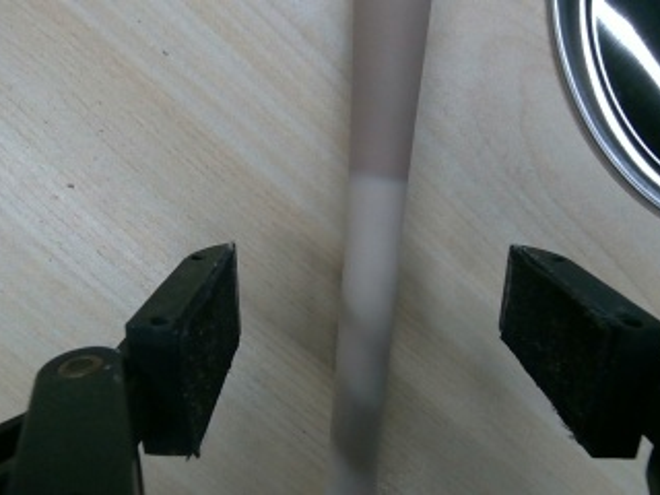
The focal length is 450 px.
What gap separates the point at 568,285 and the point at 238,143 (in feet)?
0.28

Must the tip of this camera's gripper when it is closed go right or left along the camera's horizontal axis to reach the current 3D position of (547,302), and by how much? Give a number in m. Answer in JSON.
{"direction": "right", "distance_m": 0.030}

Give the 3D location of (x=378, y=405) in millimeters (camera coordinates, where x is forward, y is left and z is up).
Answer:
(124, -13, -44)

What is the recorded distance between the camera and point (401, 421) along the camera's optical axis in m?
0.13

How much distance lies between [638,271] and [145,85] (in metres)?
0.14

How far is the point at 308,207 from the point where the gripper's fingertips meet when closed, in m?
0.02

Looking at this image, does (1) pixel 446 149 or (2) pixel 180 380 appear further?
(1) pixel 446 149

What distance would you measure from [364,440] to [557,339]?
0.221 ft

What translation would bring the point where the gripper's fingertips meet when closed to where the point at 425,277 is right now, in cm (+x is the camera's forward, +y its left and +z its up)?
(1.2, -1.7, -0.2)

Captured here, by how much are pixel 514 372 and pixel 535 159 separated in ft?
0.20

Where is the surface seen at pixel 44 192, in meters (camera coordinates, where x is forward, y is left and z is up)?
(0.117, 0.075, 0.014)

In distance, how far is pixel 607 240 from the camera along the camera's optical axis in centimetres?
12.6

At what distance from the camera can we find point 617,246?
4.97 inches

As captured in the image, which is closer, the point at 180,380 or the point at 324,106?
the point at 180,380

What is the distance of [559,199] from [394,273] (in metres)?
0.05

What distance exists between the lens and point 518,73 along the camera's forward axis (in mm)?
120

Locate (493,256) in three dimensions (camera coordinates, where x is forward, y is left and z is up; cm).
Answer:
(12.5, -4.6, -0.3)

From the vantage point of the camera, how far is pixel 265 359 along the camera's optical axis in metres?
0.12

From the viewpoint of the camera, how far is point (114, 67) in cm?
11.6

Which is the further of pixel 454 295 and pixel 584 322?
pixel 454 295

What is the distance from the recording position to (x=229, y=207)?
0.12 metres

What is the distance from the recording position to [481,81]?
12.0 centimetres

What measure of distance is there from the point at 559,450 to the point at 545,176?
0.264 feet

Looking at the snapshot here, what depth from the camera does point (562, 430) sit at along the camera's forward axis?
131 millimetres

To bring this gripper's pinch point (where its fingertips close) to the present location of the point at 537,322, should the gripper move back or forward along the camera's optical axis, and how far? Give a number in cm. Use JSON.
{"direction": "back", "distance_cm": 2.8}
